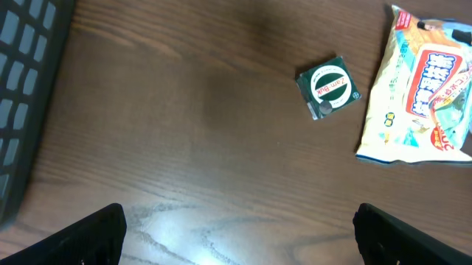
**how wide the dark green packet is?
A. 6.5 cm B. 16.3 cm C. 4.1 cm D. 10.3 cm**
A

